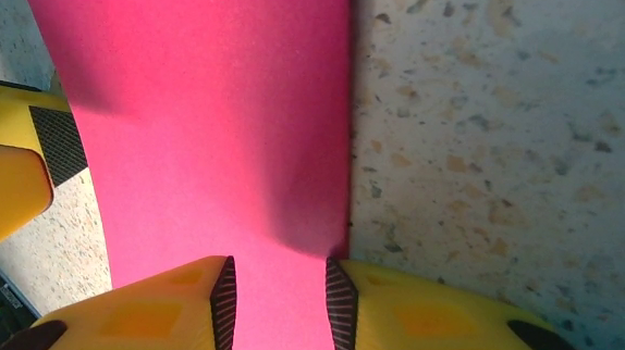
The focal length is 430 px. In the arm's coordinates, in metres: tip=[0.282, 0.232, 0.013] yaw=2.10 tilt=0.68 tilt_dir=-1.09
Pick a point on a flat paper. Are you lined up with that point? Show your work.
Flat paper: pixel (200, 48)
Going straight down, the gripper lands at: (299, 262)
Error right in the picture: about -0.024 m
Error up in the picture: about 0.046 m
Picture right, in the arm's axes = (cos(yaw), sin(yaw)) = (cos(2.10), sin(2.10)) = (-0.505, 0.863)
Picture up, in the arm's axes = (-sin(yaw), cos(yaw)) = (-0.863, -0.505)
Move = error right * picture right + error up * picture up = -0.024 * (-0.505, 0.863) + 0.046 * (-0.863, -0.505) = (-0.028, -0.044) m
Target = tip + move = (0.282, 0.232) + (-0.028, -0.044) = (0.254, 0.188) m
Distance to move = sqrt((-0.028)^2 + (-0.044)^2) = 0.052 m
Lined up (within 0.02 m)? 0.052 >= 0.02, so no
